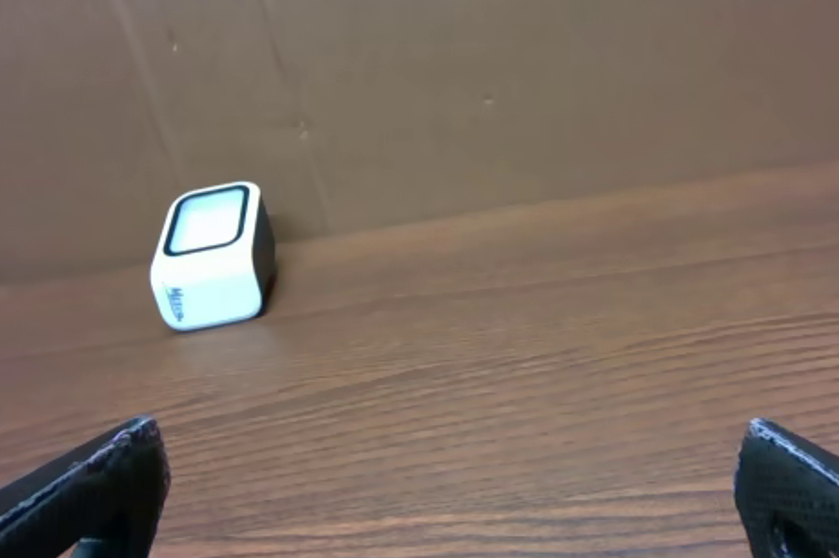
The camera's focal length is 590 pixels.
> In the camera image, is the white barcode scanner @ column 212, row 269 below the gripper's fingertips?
No
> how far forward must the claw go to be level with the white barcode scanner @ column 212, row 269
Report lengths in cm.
~36 cm
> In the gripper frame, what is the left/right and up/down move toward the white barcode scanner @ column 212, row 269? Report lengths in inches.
Left 8 in; down 6 in
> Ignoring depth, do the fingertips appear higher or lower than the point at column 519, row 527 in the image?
Higher
